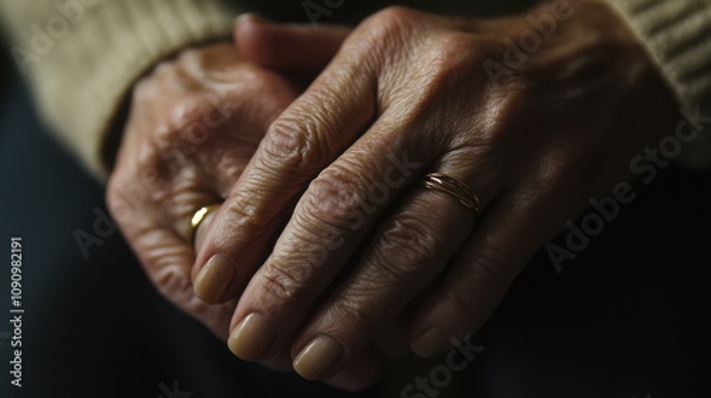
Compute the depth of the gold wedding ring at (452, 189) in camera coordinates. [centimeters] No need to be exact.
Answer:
36 centimeters
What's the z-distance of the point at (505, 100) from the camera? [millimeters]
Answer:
376 millimeters
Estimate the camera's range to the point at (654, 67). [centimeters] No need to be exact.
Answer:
40 centimeters
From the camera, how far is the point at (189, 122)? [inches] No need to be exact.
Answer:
16 inches
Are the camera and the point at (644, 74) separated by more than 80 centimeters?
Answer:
No
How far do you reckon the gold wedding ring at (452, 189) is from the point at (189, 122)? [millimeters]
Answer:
107 millimeters
